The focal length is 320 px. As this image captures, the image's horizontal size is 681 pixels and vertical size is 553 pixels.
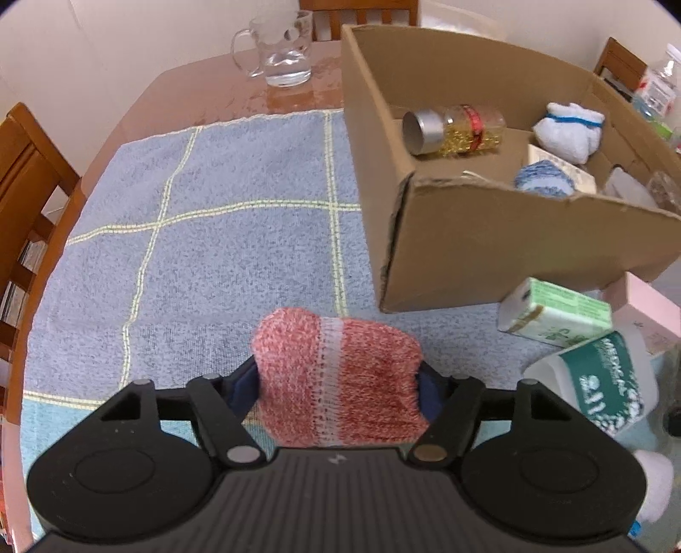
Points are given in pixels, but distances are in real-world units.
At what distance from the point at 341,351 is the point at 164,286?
0.462 feet

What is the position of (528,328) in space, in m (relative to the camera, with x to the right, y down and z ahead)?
(0.108, 0.024, 0.157)

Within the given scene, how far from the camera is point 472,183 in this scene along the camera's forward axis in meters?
0.093

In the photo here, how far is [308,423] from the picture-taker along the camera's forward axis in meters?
0.122

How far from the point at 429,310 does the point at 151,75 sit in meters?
1.275

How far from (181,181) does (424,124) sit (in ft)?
0.695

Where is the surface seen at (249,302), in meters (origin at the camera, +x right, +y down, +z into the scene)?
(-0.054, 0.010, 0.188)

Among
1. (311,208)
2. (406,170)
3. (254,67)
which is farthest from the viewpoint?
(254,67)

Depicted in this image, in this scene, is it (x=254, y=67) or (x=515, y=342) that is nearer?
(x=515, y=342)

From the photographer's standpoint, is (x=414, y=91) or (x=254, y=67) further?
(x=254, y=67)

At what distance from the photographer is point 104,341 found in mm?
175

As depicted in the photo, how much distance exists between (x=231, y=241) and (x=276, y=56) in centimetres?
27.8

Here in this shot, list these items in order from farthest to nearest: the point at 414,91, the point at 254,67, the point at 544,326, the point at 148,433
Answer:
the point at 254,67 > the point at 414,91 > the point at 544,326 > the point at 148,433

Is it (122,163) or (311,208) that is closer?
(311,208)

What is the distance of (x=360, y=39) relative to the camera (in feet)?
0.672

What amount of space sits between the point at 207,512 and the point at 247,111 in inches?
14.38

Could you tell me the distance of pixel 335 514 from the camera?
0.043m

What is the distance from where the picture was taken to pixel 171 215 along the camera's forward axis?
22.7 centimetres

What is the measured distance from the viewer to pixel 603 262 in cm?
13.2

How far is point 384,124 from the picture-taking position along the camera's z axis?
0.354 feet

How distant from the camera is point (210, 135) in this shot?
0.282 metres

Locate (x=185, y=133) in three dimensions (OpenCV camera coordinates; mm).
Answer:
(-168, -168, 291)

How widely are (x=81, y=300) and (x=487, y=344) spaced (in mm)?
293
